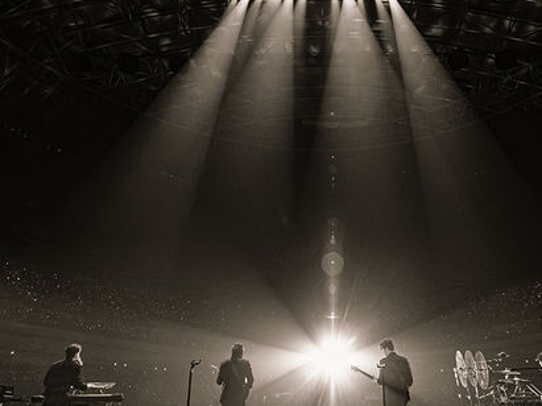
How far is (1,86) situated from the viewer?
8358 mm

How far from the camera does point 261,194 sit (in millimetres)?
12192

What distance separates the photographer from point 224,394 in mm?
6217

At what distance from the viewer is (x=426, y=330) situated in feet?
36.8

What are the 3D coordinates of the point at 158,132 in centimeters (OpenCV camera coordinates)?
(-260, -166, 1073)

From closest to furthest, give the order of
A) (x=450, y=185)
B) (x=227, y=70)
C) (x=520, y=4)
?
(x=520, y=4) < (x=227, y=70) < (x=450, y=185)

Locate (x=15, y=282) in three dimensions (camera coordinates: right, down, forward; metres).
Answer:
(-5.49, 1.73, 10.20)

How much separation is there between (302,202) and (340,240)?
1541 mm

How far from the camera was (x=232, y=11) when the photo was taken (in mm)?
8068

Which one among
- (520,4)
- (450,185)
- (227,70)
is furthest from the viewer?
(450,185)

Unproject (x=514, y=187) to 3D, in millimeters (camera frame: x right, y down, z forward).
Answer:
(5890, -366, 10109)

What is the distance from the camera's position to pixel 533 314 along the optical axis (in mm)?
9922

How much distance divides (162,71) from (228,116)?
82.8 inches

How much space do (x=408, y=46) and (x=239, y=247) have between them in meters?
6.86

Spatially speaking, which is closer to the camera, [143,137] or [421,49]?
[421,49]

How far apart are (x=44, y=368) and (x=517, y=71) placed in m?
12.1

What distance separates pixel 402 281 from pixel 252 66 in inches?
266

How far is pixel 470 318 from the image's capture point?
420 inches

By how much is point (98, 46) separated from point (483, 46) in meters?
7.50

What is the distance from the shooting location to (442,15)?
8160 millimetres

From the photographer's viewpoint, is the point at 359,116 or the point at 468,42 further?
the point at 359,116

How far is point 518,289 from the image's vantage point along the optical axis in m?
10.2

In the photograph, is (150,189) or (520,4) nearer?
(520,4)
